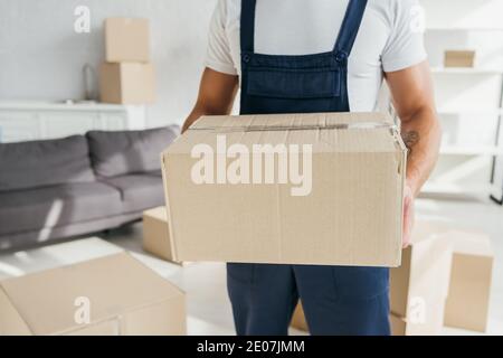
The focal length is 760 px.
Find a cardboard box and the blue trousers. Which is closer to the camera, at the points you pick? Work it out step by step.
Cardboard box: pixel (287, 189), depth ≈ 160.4 cm
Blue trousers: pixel (316, 295), depth ≈ 211.6 cm
Compare the depths: 160.4 < 211.6
Closer to the camera: cardboard box
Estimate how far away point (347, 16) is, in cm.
193.9
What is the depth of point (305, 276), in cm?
210.6
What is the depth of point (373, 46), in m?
1.966
